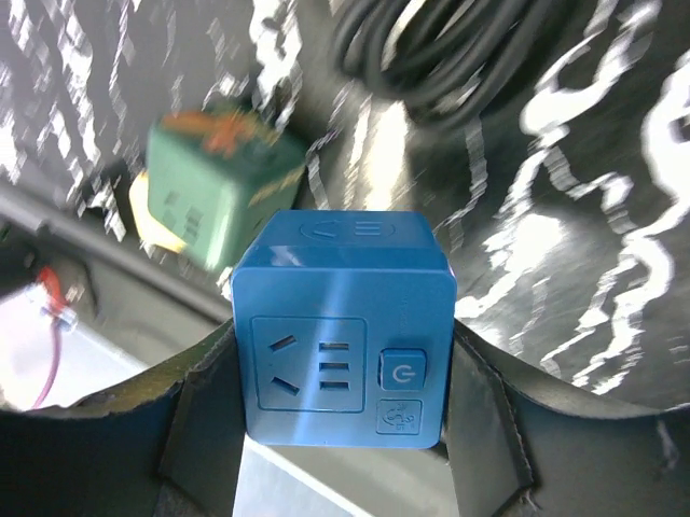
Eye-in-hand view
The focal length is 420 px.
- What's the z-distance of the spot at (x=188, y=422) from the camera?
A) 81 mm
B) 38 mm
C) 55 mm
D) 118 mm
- A
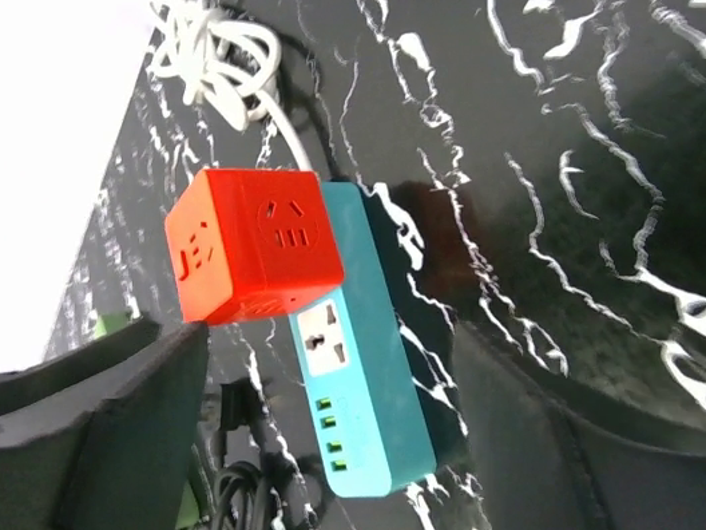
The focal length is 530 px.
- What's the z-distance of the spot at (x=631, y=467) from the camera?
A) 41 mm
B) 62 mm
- B
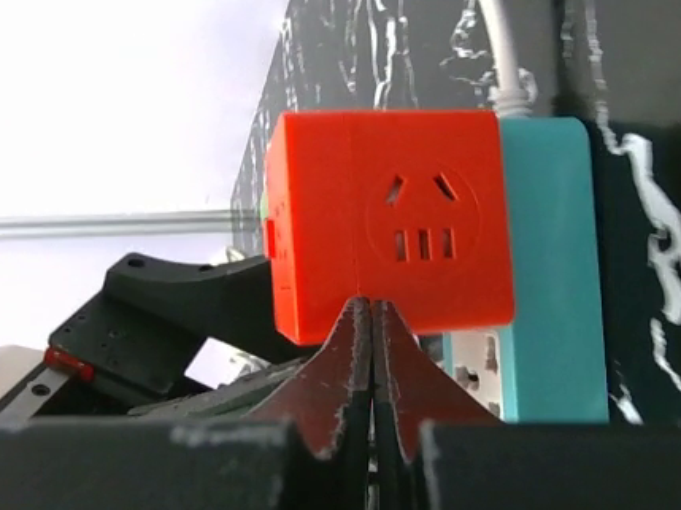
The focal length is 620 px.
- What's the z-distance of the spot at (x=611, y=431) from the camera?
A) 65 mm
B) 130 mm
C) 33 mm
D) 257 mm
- C
